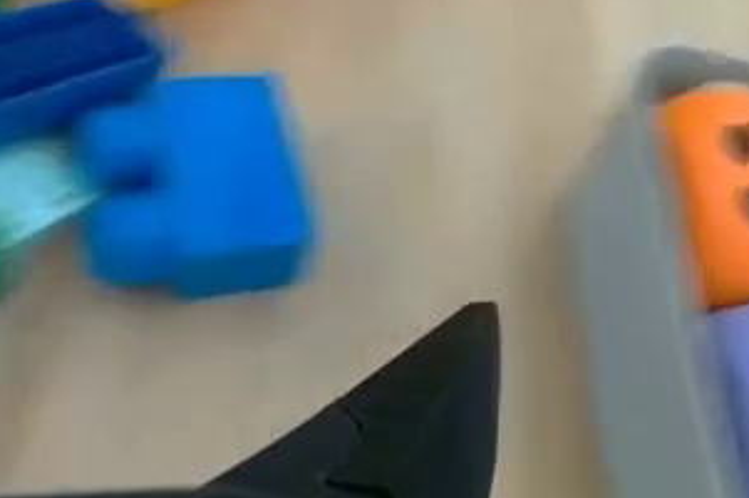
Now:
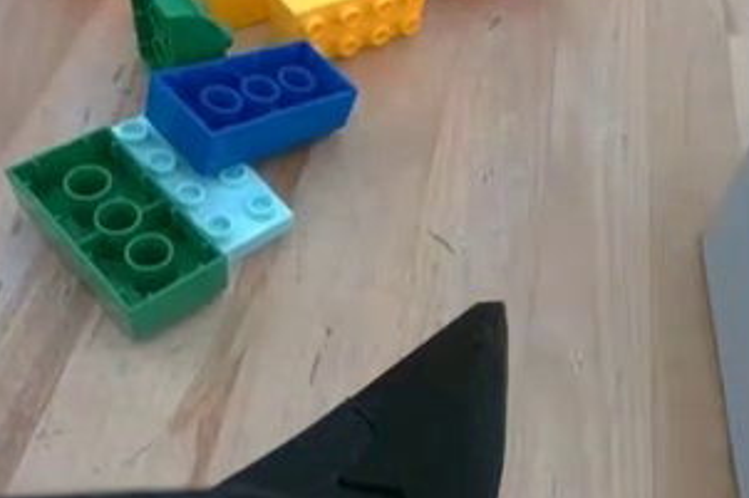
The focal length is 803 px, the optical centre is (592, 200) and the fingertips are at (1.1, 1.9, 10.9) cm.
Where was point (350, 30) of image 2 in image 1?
out of view
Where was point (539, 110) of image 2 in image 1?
[387, 67]
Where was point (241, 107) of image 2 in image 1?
[20, 75]
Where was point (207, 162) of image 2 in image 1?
out of view
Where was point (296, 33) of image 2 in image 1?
out of view
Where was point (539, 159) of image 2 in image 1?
[387, 124]
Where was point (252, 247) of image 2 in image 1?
[44, 237]
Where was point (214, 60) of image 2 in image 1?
out of view
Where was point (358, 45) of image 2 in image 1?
out of view
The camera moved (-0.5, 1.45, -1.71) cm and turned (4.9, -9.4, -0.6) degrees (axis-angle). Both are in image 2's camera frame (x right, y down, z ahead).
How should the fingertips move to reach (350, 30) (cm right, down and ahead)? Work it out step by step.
Match in image 1: out of view, so can't triangulate
Depth ≈ 33.1 cm
Right of the camera = (x - centre x) * depth / focal length = (350 - 592) * 33.1 / 803 = -10.0 cm
Down from the camera = (y - centre y) * depth / focal length = (30 - 200) * 33.1 / 803 = -7.0 cm
From the fingertips = (right, down, depth) - fingertips = (-10.0, -7.0, 33.1) - (1.1, 1.9, 10.9) = (-11.1, -8.9, 22.2) cm
Between the fingers? no
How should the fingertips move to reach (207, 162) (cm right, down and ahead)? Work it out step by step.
Match in image 1: out of view, so can't triangulate
Depth ≈ 26.5 cm
Right of the camera = (x - centre x) * depth / focal length = (207 - 592) * 26.5 / 803 = -12.7 cm
Down from the camera = (y - centre y) * depth / focal length = (162 - 200) * 26.5 / 803 = -1.3 cm
From the fingertips = (right, down, depth) - fingertips = (-12.7, -1.3, 26.5) - (1.1, 1.9, 10.9) = (-13.8, -3.2, 15.6) cm
Between the fingers? no
